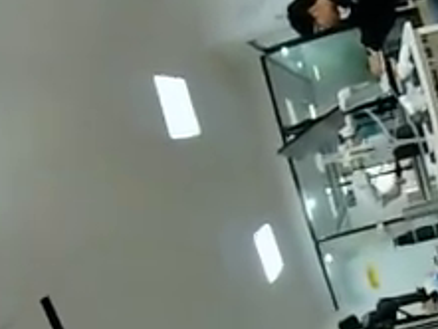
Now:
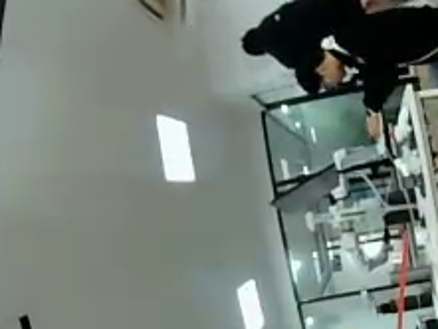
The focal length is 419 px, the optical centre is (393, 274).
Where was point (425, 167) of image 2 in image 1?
[430, 103]
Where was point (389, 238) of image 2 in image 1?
[401, 171]
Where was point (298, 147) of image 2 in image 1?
[302, 87]
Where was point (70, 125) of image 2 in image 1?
[67, 103]
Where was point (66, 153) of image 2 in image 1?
[66, 130]
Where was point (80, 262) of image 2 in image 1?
[94, 234]
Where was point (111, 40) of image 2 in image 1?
[98, 12]
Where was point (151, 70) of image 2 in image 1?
[143, 33]
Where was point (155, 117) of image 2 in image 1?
[153, 79]
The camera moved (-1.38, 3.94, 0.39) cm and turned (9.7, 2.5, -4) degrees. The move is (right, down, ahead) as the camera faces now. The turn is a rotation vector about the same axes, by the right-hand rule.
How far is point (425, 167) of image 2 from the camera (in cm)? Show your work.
In image 1: (430, 103)
Lens distortion: too large to triangulate
Depth by eye: about 167.8 cm
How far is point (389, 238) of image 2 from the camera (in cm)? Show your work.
In image 1: (401, 171)
Lens distortion: small
Corrected for the turn = (401, 171) rotated by (-9.7, -2.5, 4) degrees = (387, 244)
Disparity in y = 244 - 238 = 6 px, too small to triangulate
Depth by eye: about 356.6 cm
